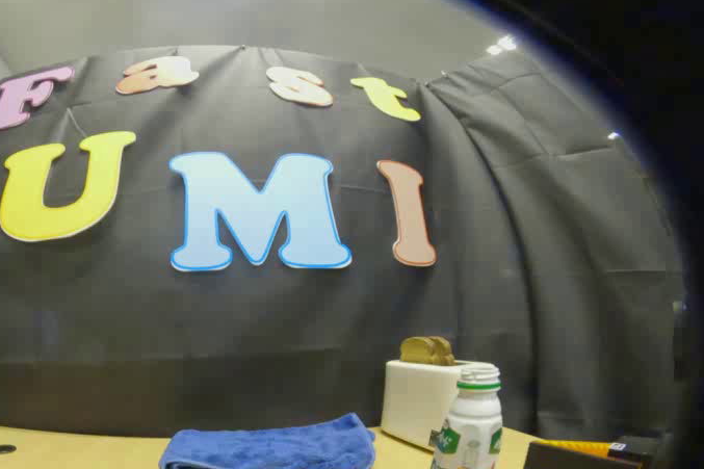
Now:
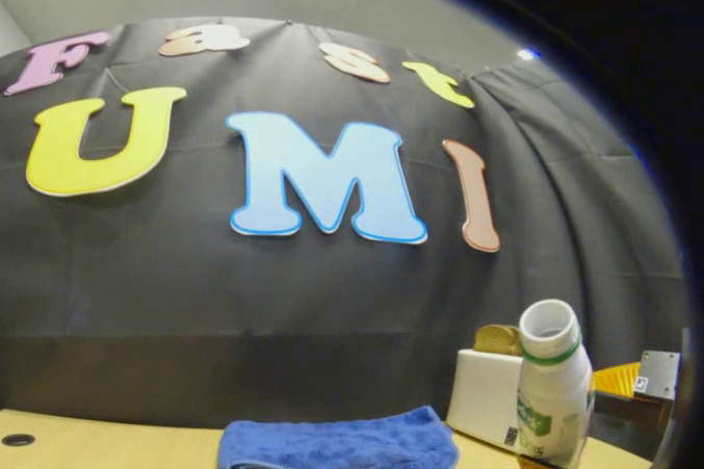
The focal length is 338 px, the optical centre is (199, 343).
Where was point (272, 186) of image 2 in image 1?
[207, 225]
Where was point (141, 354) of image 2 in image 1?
[102, 375]
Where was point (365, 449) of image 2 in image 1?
[283, 451]
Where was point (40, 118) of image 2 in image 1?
[9, 162]
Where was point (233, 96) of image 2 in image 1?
[179, 135]
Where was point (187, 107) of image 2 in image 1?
[137, 150]
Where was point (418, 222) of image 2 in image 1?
[343, 247]
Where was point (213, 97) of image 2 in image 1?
[161, 138]
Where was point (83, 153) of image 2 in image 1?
[47, 200]
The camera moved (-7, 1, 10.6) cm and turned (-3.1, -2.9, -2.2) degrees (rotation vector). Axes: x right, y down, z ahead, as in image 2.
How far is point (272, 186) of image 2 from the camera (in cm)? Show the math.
Same point in image 1: (207, 225)
Lens distortion: too large to triangulate
Depth ≈ 55.4 cm
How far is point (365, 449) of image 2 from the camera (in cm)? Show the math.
Same point in image 1: (283, 451)
Lens distortion: too large to triangulate
Depth ≈ 39.8 cm
